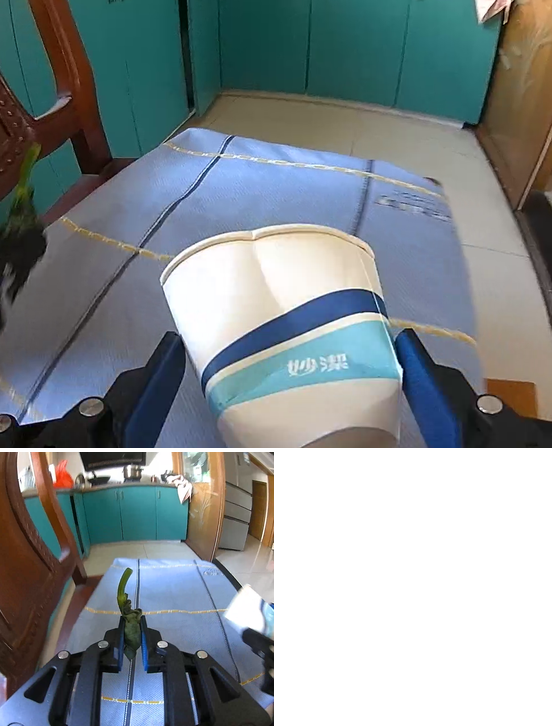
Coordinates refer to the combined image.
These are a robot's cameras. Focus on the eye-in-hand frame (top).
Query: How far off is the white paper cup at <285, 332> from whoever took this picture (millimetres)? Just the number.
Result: 102
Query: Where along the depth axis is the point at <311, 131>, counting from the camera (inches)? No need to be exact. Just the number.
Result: 54
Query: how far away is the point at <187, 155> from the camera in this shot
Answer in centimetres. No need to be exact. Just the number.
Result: 38
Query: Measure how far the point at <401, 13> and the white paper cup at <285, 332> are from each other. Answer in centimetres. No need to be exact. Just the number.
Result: 154
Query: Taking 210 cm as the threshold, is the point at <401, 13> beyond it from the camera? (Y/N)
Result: N
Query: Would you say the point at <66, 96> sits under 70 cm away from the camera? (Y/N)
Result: Y
